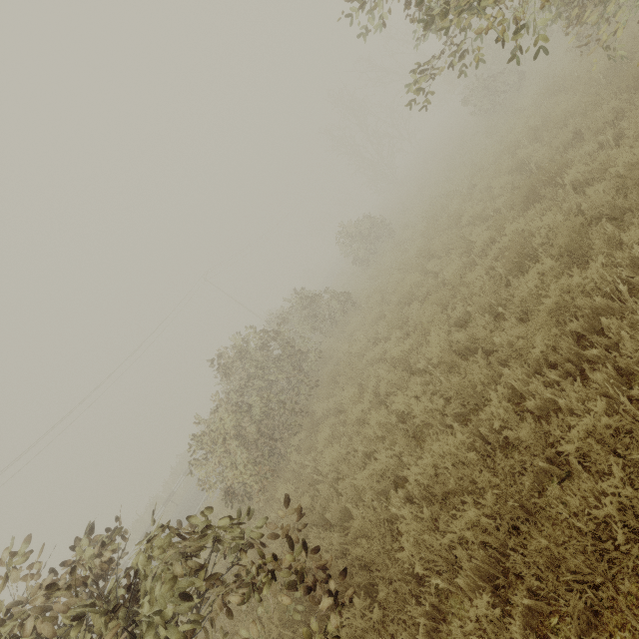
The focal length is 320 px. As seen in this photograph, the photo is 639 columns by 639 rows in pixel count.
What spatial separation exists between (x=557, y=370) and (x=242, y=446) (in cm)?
757

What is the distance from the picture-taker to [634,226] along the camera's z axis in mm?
4160

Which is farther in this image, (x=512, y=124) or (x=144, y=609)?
(x=512, y=124)

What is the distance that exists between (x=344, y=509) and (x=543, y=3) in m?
7.20

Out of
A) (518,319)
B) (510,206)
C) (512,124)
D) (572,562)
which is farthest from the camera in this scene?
(512,124)

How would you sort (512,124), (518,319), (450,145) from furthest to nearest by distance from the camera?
(450,145)
(512,124)
(518,319)

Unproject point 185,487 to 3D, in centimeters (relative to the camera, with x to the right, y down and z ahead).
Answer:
(-991, 1242, 2358)

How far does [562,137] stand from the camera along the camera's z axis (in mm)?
7020

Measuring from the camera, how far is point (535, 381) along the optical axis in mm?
3775

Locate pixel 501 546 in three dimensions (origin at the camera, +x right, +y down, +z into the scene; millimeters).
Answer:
(1752, 2184, 3072)

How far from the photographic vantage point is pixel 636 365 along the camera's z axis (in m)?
2.96

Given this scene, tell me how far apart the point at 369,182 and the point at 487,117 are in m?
19.7

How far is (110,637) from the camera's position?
2697mm

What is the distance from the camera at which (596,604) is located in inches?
92.2

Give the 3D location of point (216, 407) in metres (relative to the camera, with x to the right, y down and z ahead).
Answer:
(-3.19, 2.73, 9.87)

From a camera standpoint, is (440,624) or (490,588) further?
(440,624)

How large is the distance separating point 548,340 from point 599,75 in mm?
7669

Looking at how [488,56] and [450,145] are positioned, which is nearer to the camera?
[488,56]

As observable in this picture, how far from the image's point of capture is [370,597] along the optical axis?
3934 millimetres

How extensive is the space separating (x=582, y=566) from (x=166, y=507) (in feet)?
86.5

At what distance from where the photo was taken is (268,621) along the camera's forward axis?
14.5ft
